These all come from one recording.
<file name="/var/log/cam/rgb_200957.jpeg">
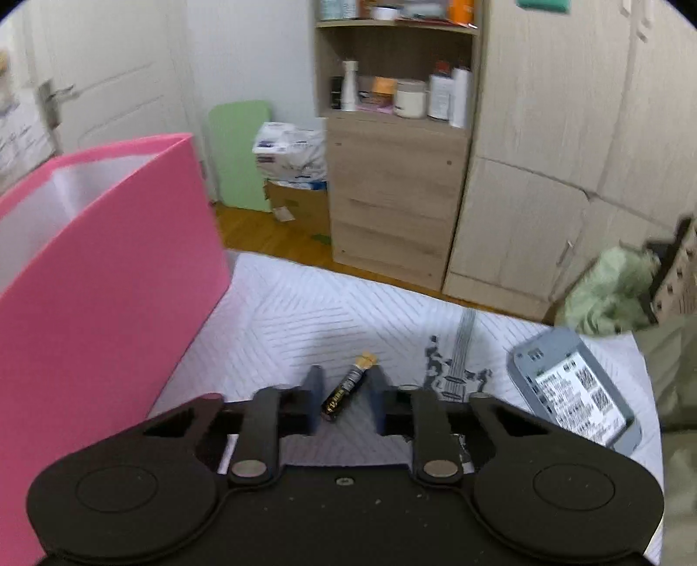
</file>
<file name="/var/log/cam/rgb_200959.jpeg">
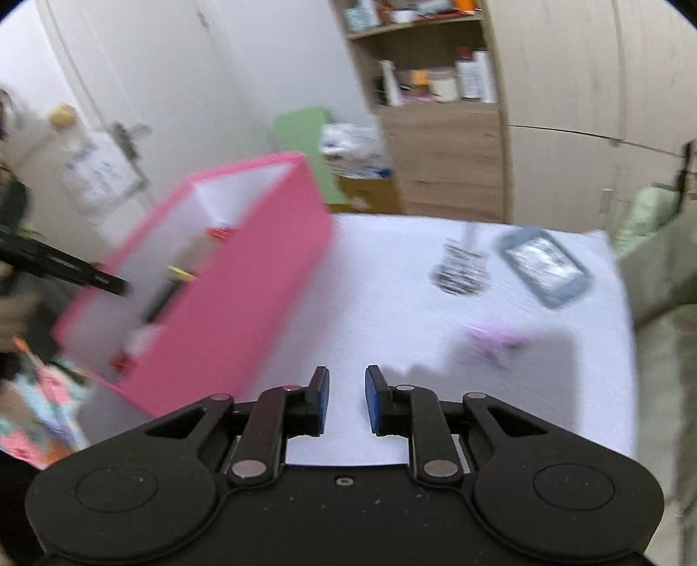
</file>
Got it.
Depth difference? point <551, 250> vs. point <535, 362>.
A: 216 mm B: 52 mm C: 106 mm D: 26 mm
B
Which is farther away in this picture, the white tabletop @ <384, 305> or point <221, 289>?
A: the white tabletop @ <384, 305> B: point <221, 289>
A
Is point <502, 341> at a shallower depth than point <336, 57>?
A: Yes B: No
A
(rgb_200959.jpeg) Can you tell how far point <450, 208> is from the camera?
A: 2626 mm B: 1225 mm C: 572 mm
B
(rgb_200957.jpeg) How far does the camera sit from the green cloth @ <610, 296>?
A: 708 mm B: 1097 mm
A
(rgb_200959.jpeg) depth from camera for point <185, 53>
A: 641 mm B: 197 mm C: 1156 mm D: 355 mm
C
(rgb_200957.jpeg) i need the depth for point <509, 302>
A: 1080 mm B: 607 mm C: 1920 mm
A
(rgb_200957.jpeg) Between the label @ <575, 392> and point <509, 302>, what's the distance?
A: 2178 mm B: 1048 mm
B
